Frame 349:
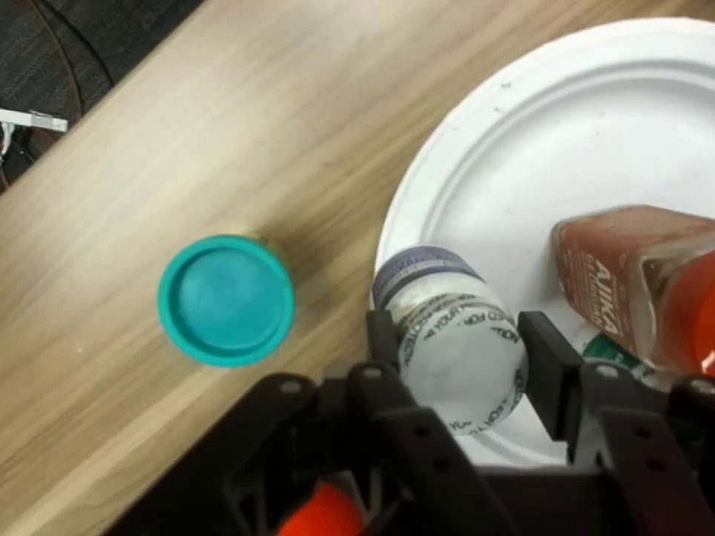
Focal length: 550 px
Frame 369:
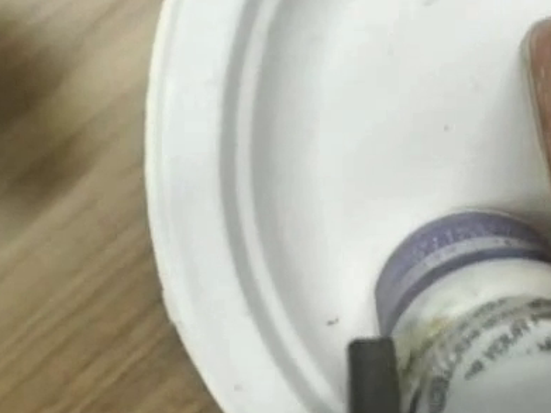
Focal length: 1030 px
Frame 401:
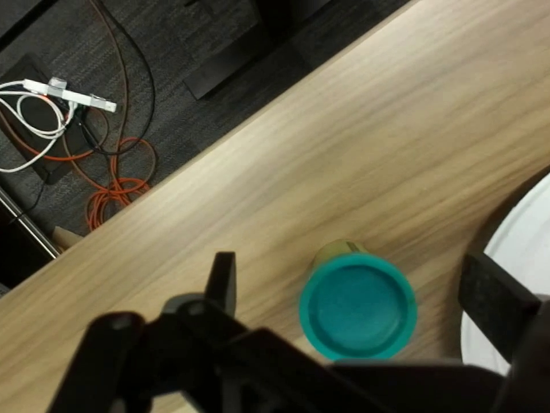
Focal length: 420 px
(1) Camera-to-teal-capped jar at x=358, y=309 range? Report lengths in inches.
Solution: That's 7 in.
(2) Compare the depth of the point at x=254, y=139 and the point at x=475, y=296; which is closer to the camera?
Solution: The point at x=475, y=296 is nearer the lens.
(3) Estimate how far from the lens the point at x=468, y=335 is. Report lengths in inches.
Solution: 9 in from the camera.
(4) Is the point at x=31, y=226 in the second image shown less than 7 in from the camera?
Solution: no
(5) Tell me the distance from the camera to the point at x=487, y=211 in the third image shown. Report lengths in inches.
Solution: Looks like 9 in.
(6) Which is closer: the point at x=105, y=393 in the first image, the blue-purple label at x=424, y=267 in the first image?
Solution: Going with the blue-purple label at x=424, y=267 in the first image.
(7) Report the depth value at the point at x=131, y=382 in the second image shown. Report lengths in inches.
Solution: Its depth is about 10 in.
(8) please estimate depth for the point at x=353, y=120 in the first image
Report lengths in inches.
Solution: 9 in or so.
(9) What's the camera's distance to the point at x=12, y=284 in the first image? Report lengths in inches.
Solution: Close to 10 in.
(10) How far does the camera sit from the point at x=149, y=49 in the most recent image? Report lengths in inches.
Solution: Depth: 50 in.
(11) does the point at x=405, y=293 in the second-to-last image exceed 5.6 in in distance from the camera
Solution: yes
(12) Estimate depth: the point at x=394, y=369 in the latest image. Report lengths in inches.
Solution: 4 in, roughly.
